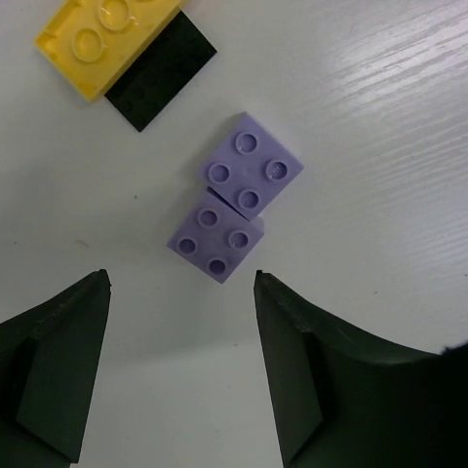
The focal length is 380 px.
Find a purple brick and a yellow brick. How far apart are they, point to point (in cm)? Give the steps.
Purple brick: at (249, 170), depth ≈ 15.3 cm
Yellow brick: at (93, 38), depth ≈ 14.9 cm
Difference across the image ≈ 8.0 cm
Depth difference = 15.3 − 14.9 = 0.4 cm
Distance = √(difference across the image² + depth difference²) = √(8.0² + 0.4²) = 8.0 cm
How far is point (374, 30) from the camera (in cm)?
14.7
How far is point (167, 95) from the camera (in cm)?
16.3
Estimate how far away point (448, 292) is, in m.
0.18
